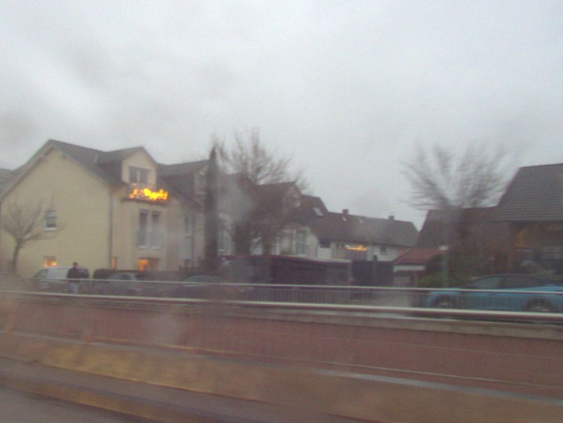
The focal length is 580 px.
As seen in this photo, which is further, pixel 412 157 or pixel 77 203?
pixel 77 203

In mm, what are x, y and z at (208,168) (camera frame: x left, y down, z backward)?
(4523, -2550, -35353)

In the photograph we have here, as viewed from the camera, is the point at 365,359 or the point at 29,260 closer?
the point at 365,359

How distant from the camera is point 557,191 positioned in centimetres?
3417

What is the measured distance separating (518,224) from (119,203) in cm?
2254

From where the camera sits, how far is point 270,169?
34.9m

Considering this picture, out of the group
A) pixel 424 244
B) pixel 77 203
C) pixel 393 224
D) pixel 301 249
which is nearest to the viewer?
pixel 77 203

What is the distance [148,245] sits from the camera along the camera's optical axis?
34652mm

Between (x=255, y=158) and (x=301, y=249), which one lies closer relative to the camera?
(x=255, y=158)

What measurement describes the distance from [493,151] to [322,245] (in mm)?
47841

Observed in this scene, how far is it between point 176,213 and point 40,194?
349 inches

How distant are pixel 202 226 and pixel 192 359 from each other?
2139 cm

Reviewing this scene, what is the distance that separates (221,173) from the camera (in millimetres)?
34825

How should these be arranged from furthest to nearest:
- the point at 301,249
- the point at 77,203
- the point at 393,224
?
the point at 393,224 → the point at 301,249 → the point at 77,203

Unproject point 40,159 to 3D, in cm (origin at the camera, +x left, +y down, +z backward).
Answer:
(1533, -332, -3565)

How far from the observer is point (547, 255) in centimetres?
3386

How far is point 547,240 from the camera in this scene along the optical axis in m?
33.8

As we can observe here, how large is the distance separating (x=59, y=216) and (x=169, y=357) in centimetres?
2054

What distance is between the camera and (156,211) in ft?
116

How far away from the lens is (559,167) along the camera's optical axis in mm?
36943

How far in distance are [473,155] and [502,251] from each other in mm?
16725

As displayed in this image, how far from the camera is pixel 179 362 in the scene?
1747cm

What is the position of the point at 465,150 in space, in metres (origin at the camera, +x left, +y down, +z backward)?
(-4.59, -1.48, -15.70)
